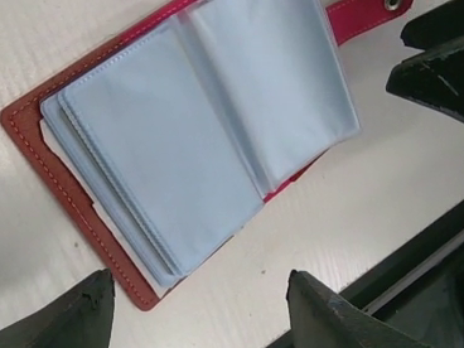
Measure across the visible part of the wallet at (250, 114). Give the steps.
Real size ≈ 10.0 cm
Endpoints: (169, 2), (296, 176)
Apparent size = sqrt((296 - 169)^2 + (176 - 2)^2) = 215 px
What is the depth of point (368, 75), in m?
0.279
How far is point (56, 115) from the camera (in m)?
0.180
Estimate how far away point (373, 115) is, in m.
0.287
